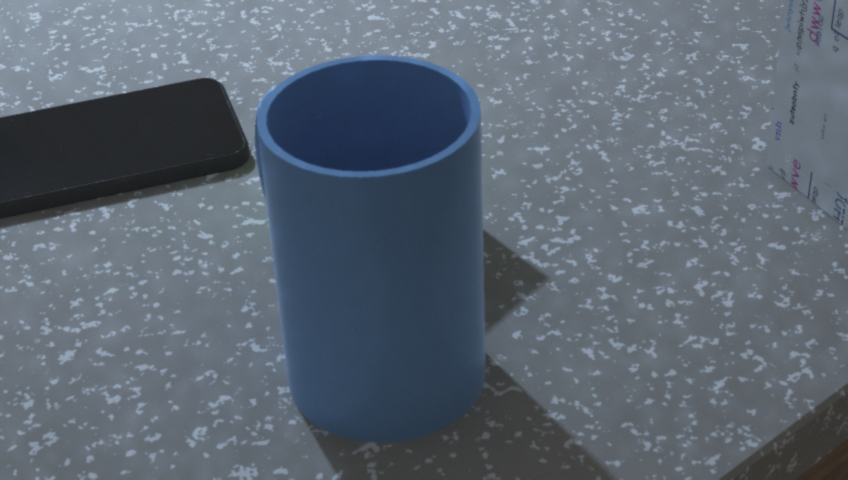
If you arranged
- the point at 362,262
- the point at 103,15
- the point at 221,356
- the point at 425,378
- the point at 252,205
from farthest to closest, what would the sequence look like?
the point at 103,15 > the point at 252,205 > the point at 221,356 > the point at 425,378 > the point at 362,262

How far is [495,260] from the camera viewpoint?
2.038 feet

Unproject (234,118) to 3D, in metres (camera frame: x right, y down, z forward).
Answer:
(-0.084, -0.054, 0.696)

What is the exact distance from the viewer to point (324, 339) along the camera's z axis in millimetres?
520

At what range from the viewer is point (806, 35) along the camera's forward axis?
612 mm

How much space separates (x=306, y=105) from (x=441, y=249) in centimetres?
7.2

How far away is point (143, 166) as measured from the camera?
2.192ft

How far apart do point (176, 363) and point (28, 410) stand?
0.181 ft

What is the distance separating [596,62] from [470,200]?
0.830 feet

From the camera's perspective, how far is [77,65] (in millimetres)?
753

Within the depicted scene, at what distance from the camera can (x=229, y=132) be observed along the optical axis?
0.69 meters

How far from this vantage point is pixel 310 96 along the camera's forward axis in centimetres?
52.9

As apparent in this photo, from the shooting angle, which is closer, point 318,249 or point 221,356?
point 318,249

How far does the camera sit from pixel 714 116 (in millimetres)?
697

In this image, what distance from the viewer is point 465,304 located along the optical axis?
1.721 ft

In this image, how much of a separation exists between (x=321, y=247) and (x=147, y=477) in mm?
106

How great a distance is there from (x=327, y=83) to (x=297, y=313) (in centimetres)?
7.8

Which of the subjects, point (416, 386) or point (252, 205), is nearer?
point (416, 386)

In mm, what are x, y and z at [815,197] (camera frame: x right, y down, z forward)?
(159, -17, 640)

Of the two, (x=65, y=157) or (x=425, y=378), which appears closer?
(x=425, y=378)

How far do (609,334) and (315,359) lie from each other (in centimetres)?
11.8

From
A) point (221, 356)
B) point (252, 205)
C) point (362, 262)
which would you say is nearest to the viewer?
point (362, 262)

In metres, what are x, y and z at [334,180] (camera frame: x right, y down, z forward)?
(-0.027, -0.018, 0.477)
